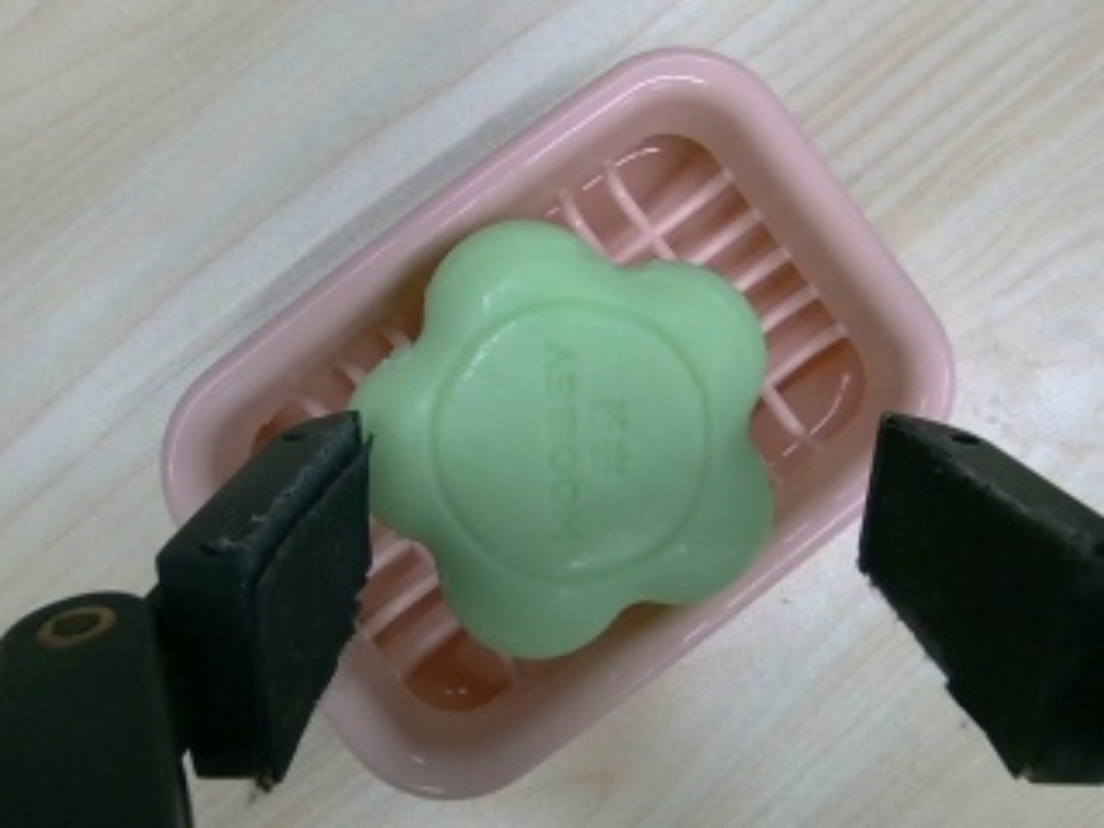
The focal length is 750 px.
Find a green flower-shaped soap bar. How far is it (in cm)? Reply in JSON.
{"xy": [570, 474], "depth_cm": 10.4}
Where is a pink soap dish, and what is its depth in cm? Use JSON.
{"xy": [671, 163], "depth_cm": 13.9}
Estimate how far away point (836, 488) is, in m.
0.126
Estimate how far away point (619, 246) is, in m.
0.141
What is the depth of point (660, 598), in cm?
11.0
